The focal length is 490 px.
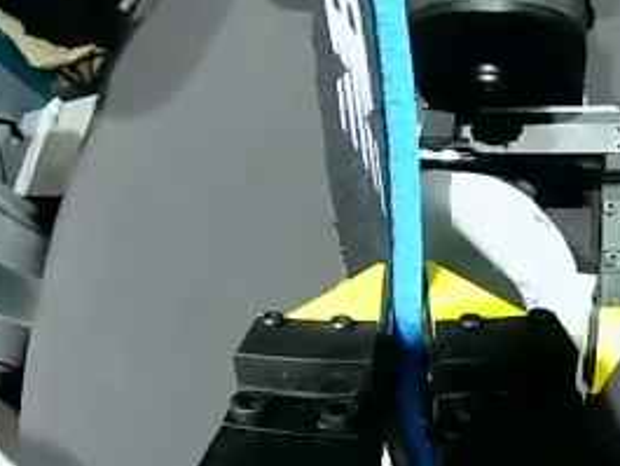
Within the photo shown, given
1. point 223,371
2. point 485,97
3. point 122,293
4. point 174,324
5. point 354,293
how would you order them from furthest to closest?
point 122,293 > point 174,324 > point 223,371 > point 485,97 > point 354,293

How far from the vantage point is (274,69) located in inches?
13.56

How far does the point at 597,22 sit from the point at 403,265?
0.748ft

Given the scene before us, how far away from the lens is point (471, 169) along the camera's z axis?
192 mm

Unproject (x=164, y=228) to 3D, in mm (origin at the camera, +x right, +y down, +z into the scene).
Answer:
(-103, 1, 347)

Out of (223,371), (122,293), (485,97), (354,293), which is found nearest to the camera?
(354,293)

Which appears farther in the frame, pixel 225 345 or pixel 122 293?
pixel 122 293

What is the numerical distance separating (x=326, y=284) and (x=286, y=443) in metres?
0.194

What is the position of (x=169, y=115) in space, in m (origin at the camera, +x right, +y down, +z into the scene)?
(-0.116, -0.089, 0.387)

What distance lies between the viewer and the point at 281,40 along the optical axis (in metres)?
0.352

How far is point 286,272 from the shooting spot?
285 millimetres

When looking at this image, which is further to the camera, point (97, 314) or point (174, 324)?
point (97, 314)

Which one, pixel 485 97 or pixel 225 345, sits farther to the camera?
pixel 225 345

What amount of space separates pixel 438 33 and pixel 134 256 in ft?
0.932

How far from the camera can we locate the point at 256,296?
290 millimetres

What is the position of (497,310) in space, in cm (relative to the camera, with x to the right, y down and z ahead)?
(3.8, 1.8, 9.8)

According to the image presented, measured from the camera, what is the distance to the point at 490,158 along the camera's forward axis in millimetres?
182

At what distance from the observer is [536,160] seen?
0.177m

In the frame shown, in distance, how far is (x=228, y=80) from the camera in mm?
366

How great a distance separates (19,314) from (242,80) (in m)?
0.540

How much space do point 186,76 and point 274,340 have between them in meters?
0.346

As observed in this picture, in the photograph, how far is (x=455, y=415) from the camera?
76mm

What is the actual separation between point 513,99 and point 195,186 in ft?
0.781
